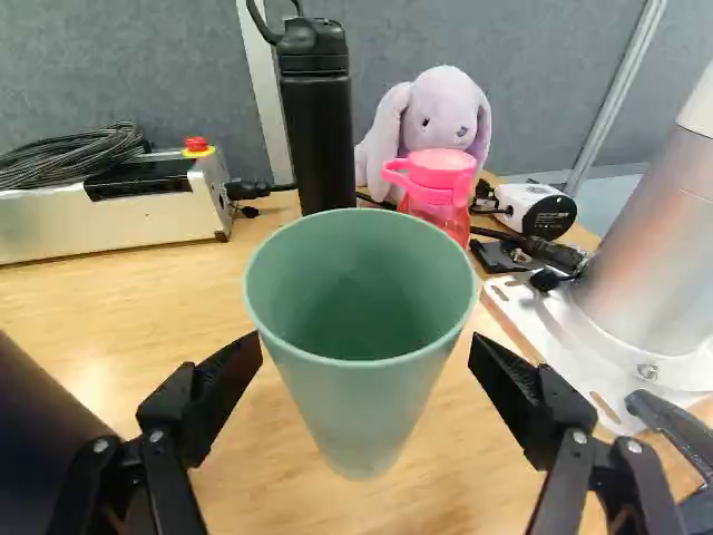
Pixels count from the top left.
Prompt: From where this photo was taken, how far away is the pink-lidded bottle at (x=438, y=190)?
Options: 372 millimetres | 189 millimetres | 521 millimetres | 265 millimetres
Response: 189 millimetres

Prompt: Depth estimate for the plush rabbit at (x=446, y=110), please.
Options: 735 millimetres | 1535 millimetres | 352 millimetres | 3203 millimetres
Response: 352 millimetres

Prompt: Distance from camera: which is greater, the pale green cup at (x=361, y=391) or the spot at pixel (x=502, y=171)?
Options: the pale green cup at (x=361, y=391) | the spot at pixel (x=502, y=171)
Response: the spot at pixel (x=502, y=171)

Prompt: Does the wooden table at (x=100, y=302) appear deeper in the image than the black bottle at (x=314, y=124)?
Options: No | Yes
Response: Yes

Prompt: Depth of the spot at pixel (x=431, y=195) from the viewer?
Options: 344 millimetres | 616 millimetres | 192 millimetres | 1104 millimetres
Response: 192 millimetres

Prompt: Compute the depth of the spot at pixel (x=321, y=193) in camera coordinates.
Options: 312 millimetres | 146 millimetres | 456 millimetres | 214 millimetres
Response: 312 millimetres

Prompt: please estimate depth for the spot at pixel (x=265, y=73)
Options: 446 millimetres | 290 millimetres
Response: 446 millimetres

Prompt: Estimate the distance from the camera to the spot at pixel (x=505, y=192).
Options: 890 millimetres | 1806 millimetres | 439 millimetres
Response: 439 millimetres

